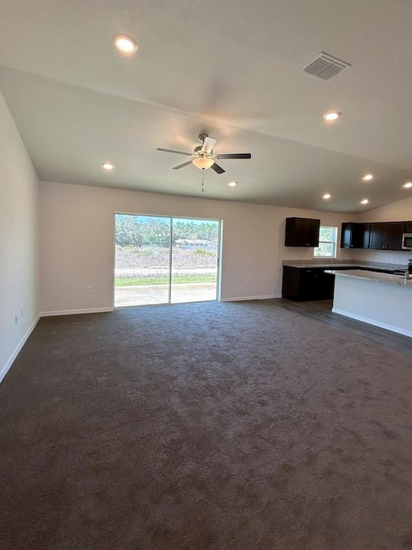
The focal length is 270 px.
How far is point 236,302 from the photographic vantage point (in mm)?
6461

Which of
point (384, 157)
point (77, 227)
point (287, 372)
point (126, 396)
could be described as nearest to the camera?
point (126, 396)

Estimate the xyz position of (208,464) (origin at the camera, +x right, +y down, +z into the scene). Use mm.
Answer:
(21, 1244, 1864)

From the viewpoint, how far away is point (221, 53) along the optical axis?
1.94m

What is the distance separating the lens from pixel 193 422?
2.27 meters

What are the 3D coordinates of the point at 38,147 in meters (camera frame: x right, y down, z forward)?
(-2.27, -1.75, 3.60)

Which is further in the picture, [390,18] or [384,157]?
[384,157]

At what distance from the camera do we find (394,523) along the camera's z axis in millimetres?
1483

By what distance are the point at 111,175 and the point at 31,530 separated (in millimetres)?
4419

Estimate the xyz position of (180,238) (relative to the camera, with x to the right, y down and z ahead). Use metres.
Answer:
(-0.57, -0.85, 6.05)

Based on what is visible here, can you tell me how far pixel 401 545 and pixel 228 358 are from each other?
220cm

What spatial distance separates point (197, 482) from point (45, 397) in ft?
5.50

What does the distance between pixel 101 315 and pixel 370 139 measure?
5.28 metres

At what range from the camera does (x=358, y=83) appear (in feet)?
7.32

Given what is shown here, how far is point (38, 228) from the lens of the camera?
4.74 metres

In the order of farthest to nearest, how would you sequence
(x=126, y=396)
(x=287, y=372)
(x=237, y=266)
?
1. (x=237, y=266)
2. (x=287, y=372)
3. (x=126, y=396)

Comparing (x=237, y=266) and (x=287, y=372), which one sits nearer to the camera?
(x=287, y=372)

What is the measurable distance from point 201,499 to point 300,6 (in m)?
3.00

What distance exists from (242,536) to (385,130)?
4127 millimetres

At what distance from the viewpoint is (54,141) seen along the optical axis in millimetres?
3456

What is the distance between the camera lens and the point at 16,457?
1.92 m

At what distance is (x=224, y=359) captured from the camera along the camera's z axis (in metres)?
3.43

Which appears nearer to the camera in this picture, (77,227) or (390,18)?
(390,18)
